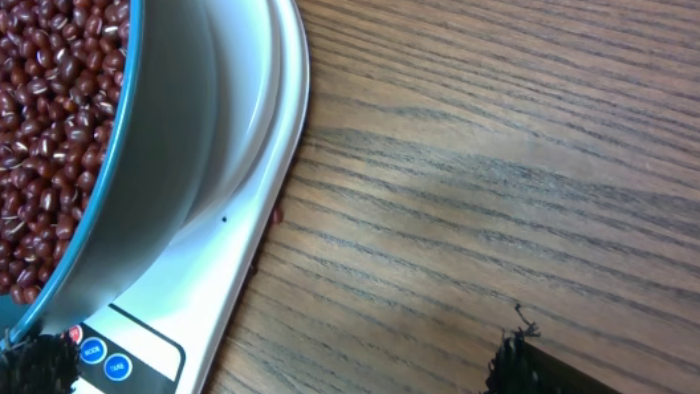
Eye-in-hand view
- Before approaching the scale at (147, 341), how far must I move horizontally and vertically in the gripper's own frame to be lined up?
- Go 56 mm left and 51 mm down.
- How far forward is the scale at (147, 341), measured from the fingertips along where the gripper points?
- Estimated 60 mm.
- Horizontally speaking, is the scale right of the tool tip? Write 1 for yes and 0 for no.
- 0
